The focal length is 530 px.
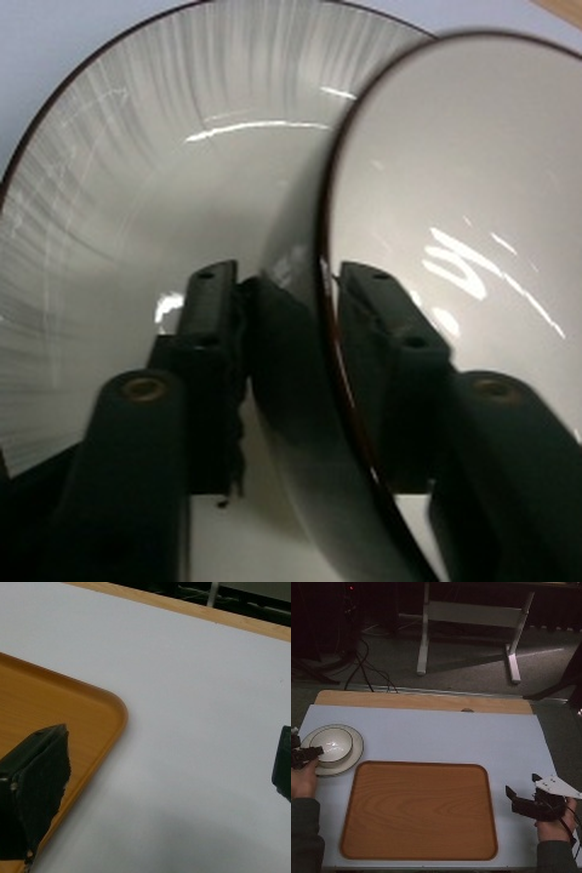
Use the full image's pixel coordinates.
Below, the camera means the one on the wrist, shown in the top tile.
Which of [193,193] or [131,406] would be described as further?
[193,193]

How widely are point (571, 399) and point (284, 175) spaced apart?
11.1 cm

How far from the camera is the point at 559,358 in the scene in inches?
6.77

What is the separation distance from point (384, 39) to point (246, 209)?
6.7cm

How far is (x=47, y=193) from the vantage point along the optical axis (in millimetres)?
103

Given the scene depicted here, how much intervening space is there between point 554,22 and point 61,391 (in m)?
0.280

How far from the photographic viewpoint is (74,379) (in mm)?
104

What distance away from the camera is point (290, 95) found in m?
0.156

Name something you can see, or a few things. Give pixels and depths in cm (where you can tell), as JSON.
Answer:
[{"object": "bowl", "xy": [563, 243]}, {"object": "plate", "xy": [115, 207], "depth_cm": 12.1}]

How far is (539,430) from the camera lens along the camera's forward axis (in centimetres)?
6.5

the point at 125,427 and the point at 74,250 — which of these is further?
the point at 74,250

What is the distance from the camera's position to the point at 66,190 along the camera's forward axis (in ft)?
0.355

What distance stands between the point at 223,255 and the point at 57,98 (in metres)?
0.054

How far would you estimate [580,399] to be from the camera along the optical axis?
170 mm

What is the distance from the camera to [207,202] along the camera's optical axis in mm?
139

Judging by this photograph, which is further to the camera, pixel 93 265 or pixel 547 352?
pixel 547 352

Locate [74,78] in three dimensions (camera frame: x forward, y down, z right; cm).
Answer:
(10.6, -4.5, -4.6)

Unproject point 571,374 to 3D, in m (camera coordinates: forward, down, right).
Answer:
(0.171, 0.026, 0.086)
